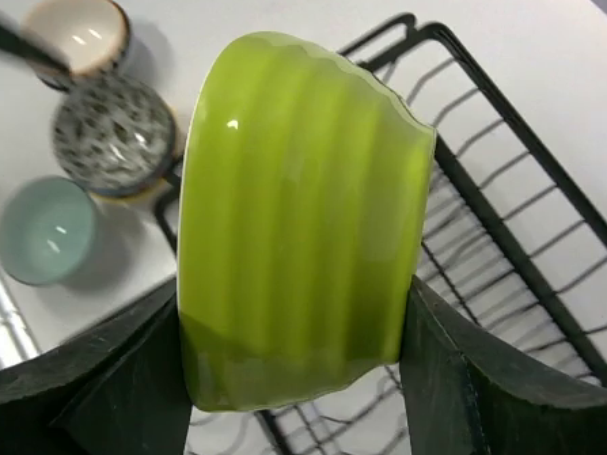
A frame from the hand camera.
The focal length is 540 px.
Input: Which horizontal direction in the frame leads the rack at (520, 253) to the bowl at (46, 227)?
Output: Left
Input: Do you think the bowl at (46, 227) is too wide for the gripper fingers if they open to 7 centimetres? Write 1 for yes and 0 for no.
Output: 1
